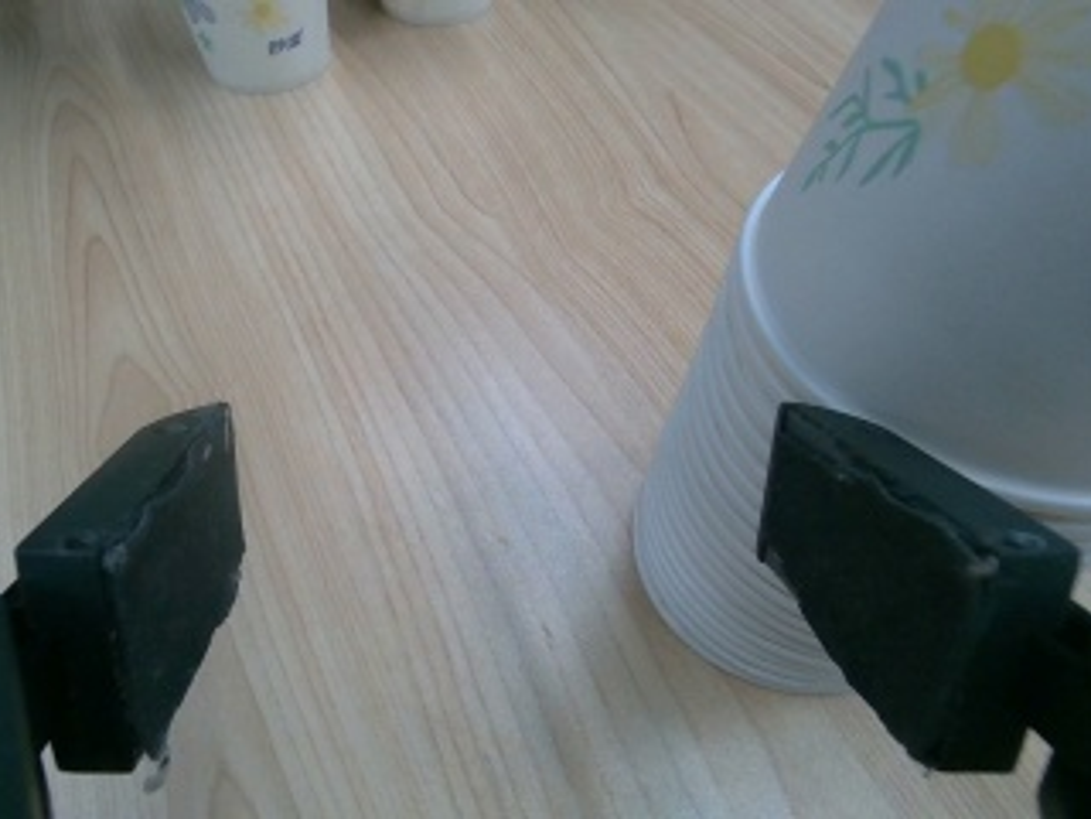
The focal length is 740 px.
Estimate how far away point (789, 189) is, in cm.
9.0
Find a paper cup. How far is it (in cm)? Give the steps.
Pixel: (264, 46)
Opposite edges: (199, 46), (329, 46)
Size in pixels = 329 - 199 = 130 px
True size ≈ 5.1 cm
Distance = focal length · true size / size in pixels = 740 · 5.1 / 130 = 29.0 cm
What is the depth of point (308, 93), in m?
0.304
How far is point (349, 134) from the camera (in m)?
0.287
